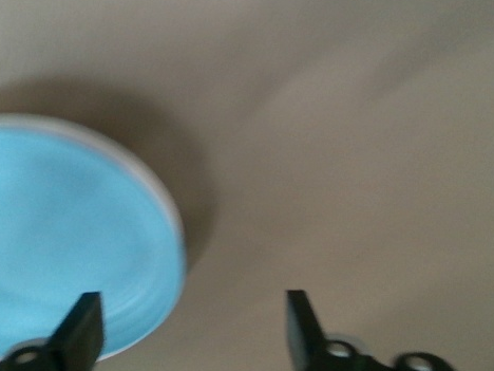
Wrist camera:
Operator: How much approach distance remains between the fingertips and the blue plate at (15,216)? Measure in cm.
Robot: 10.7
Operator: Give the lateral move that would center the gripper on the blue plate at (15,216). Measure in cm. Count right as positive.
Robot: -12.6
